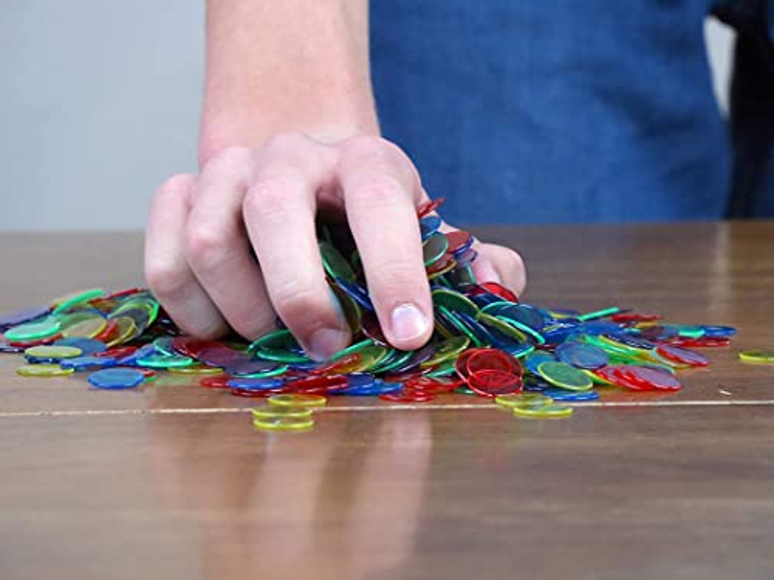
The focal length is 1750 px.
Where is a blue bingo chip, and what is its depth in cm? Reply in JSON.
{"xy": [116, 378], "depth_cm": 59.0}
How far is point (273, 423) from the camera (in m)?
0.533
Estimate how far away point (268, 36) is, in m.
0.784
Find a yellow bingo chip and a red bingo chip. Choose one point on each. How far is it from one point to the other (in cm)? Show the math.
Yellow bingo chip: at (544, 412), depth ≈ 54.3 cm
Red bingo chip: at (318, 384), depth ≈ 57.6 cm
Gap in the image plane ≈ 7.2 cm
Depth gap = 57.6 − 54.3 = 3.3 cm
Total distance = √(gap in the image plane² + depth gap²) = √(7.2² + 3.3²) = 7.9 cm
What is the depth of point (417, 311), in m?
0.593
